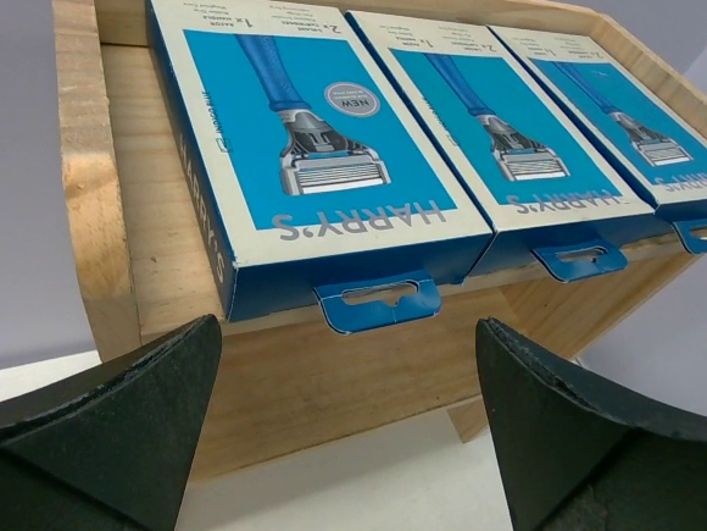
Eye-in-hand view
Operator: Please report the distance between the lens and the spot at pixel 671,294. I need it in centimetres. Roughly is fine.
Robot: I'd say 68 cm.
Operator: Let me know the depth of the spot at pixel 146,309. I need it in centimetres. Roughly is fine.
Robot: Somewhere near 17 cm.
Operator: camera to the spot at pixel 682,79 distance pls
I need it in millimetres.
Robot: Looks like 341 mm.
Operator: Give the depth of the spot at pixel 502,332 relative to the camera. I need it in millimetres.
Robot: The spot at pixel 502,332 sits about 126 mm away.
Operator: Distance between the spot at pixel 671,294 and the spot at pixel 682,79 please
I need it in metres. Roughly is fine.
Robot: 0.45 m or so.
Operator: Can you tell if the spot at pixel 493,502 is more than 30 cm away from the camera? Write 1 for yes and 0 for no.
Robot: 1
